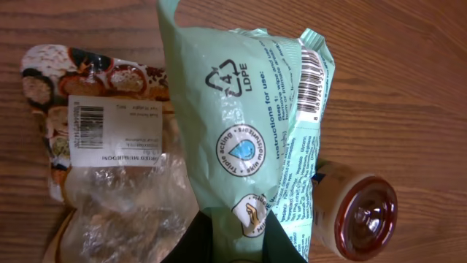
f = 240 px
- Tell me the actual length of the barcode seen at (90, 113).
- I'd say 2.4 cm.
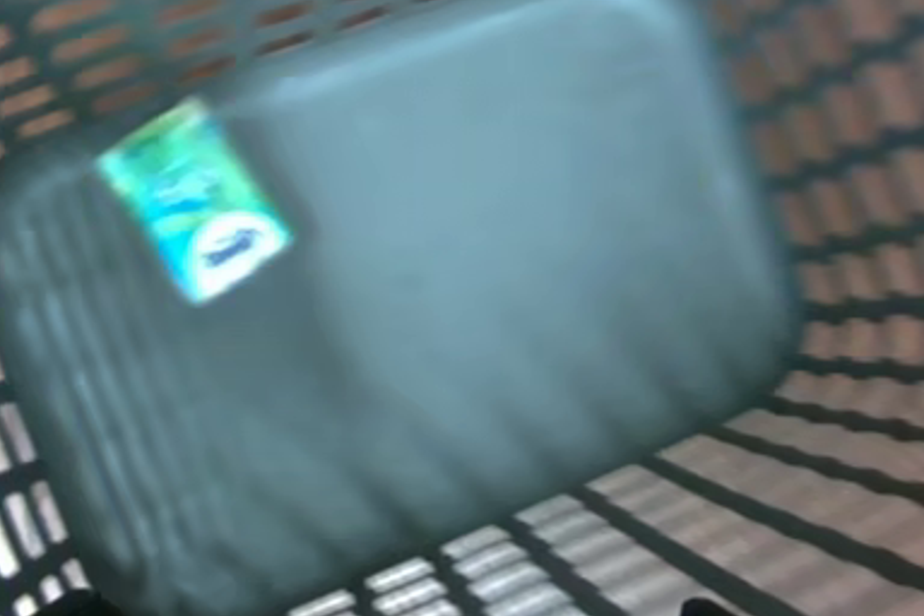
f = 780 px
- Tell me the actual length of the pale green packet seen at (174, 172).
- I'd say 7.5 cm.
